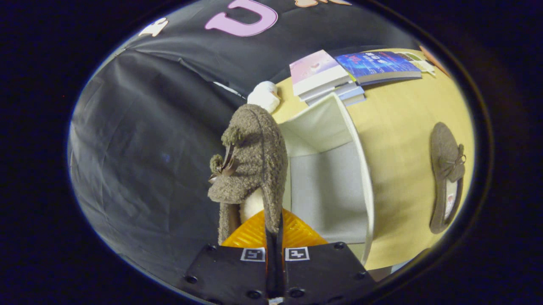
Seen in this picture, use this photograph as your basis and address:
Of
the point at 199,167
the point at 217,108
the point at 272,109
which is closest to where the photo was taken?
the point at 272,109

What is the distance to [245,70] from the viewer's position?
0.628 m

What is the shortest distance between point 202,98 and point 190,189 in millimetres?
558

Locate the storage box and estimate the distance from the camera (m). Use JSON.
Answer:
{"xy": [335, 169], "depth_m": 0.269}

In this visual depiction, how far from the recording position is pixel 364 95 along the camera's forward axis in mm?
282

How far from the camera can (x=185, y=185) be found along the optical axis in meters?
0.532

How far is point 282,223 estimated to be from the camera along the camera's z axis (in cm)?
10.7

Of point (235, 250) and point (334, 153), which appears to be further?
point (334, 153)

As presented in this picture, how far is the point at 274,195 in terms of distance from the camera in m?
0.116

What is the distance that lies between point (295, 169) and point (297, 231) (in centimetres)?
26.1

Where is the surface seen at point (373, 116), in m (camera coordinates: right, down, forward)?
(0.234, -0.115, 0.258)

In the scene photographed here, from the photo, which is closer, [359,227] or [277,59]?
[359,227]

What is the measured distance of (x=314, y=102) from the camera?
0.326 meters

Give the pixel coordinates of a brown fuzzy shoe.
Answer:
[250,165]

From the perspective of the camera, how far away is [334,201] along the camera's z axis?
0.831 ft

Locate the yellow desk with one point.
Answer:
(398, 135)

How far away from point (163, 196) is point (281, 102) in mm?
689

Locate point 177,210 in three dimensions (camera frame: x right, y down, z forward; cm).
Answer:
(-44.0, 27.2, 47.4)

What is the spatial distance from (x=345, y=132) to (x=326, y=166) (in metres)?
0.098

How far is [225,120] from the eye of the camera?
0.730m
